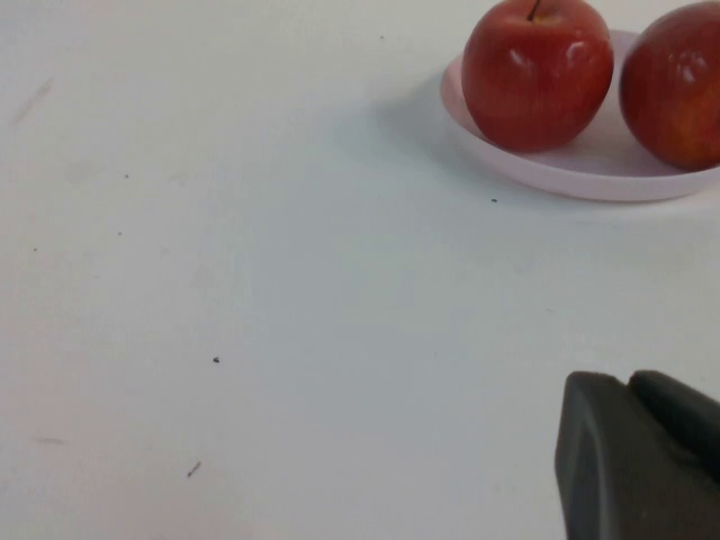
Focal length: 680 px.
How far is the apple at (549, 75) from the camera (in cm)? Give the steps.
Physical size ≈ 7.7 cm
Edge pixels: (461, 75), (611, 75)
Size in the image = 611 - 461 = 150 px
Depth = focal length * physical size / size in the image = 680 * 7.7 / 150 = 34.9 cm
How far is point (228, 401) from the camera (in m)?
0.269
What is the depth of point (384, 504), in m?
0.233
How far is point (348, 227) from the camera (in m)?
0.350
